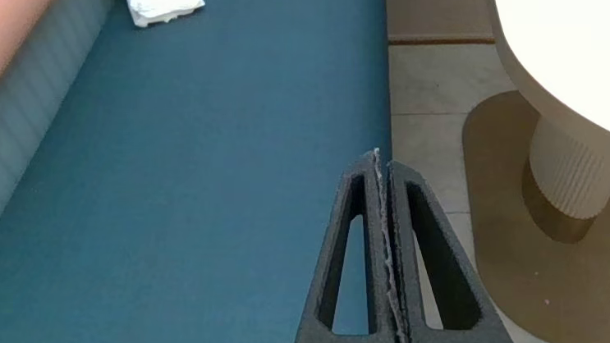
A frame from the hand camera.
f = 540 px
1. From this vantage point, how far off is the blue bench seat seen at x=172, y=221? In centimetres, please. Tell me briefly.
62.8 centimeters from the camera.
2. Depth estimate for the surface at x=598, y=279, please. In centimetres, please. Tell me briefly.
Approximately 95.6 centimeters.
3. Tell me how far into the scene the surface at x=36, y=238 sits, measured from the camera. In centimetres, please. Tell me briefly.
I'd estimate 63.3 centimeters.
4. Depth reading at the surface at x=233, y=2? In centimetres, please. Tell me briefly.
Looks like 94.0 centimeters.
